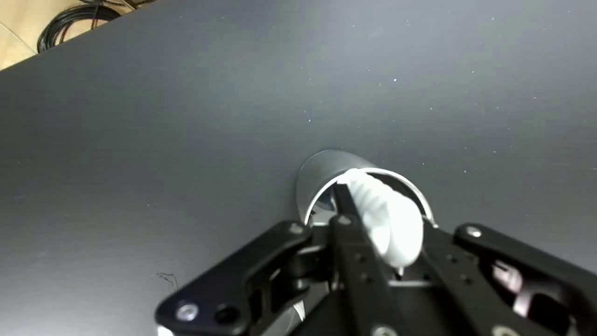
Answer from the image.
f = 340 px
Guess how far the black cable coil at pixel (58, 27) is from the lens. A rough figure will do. 118 cm
